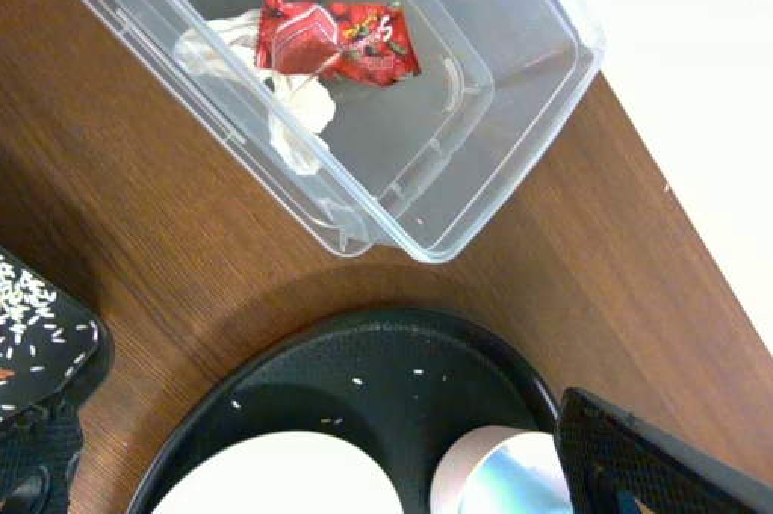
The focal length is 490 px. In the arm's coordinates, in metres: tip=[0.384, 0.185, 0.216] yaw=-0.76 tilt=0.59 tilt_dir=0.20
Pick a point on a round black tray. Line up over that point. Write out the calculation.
Round black tray: at (389, 378)
Spot straight below the gripper: (191, 302)
Error right in the image ~ 0.139 m
Error up in the image ~ -0.059 m
Image right, in the arm's axes = (cos(yaw), sin(yaw)) = (cos(-0.76), sin(-0.76)) = (0.725, -0.689)
Image up, in the arm's axes = (-sin(yaw), cos(yaw)) = (0.689, 0.725)
Move = error right * image right + error up * image up = 0.139 * (0.725, -0.689) + (-0.059) * (0.689, 0.725) = (0.060, -0.139) m
New position = tip + move = (0.384, 0.185) + (0.060, -0.139) = (0.444, 0.046) m
Length of the move = sqrt(0.060**2 + (-0.139)**2) = 0.151 m
Lined up before moving (within 0.02 m)? 0.151 >= 0.02, so no
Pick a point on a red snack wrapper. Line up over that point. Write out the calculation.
Red snack wrapper: at (336, 40)
Spot straight below the gripper: (191, 302)
Error right in the image ~ 0.083 m
Error up in the image ~ 0.164 m
Image right, in the arm's axes = (cos(yaw), sin(yaw)) = (cos(-0.76), sin(-0.76)) = (0.725, -0.689)
Image up, in the arm's axes = (-sin(yaw), cos(yaw)) = (0.689, 0.725)
Move = error right * image right + error up * image up = 0.083 * (0.725, -0.689) + 0.164 * (0.689, 0.725) = (0.173, 0.062) m
New position = tip + move = (0.384, 0.185) + (0.173, 0.062) = (0.557, 0.247) m
Length of the move = sqrt(0.173**2 + 0.062**2) = 0.184 m
Lined up before moving (within 0.02 m)? 0.184 >= 0.02, so no
